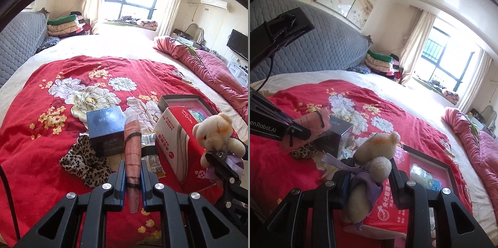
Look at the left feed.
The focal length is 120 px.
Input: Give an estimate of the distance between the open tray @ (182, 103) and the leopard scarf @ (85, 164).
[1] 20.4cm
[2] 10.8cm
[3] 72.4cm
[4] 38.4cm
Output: 4
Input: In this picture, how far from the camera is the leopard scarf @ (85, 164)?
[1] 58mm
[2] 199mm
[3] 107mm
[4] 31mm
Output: 2
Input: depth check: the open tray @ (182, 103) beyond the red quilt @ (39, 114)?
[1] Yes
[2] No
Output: 1
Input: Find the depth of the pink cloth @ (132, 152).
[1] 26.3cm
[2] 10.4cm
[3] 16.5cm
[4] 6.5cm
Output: 2
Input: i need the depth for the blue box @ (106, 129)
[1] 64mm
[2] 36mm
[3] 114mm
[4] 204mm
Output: 4
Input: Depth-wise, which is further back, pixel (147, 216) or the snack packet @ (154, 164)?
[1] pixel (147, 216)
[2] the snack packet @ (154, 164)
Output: 2
